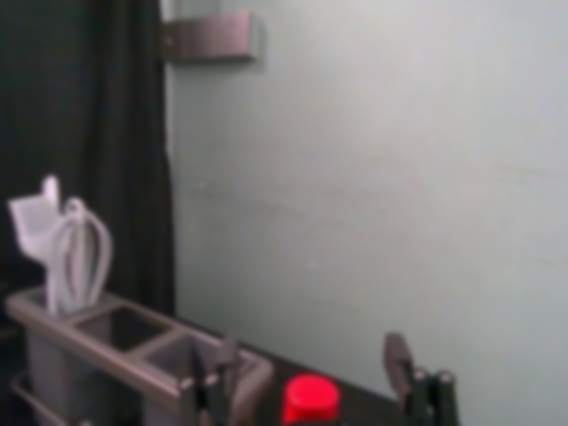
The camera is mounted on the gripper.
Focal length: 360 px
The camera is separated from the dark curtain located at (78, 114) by 32 inches.
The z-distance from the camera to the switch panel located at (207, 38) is 31 inches.
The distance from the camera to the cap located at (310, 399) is 8 inches.
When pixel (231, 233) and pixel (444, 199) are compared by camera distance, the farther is pixel (231, 233).
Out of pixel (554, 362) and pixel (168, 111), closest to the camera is pixel (554, 362).
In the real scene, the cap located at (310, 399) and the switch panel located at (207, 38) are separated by 31 inches, point to point.
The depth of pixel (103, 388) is 13 inches.
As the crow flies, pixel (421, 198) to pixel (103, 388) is 23 inches.
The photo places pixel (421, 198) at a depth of 27 inches.
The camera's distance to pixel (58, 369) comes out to 11 inches.
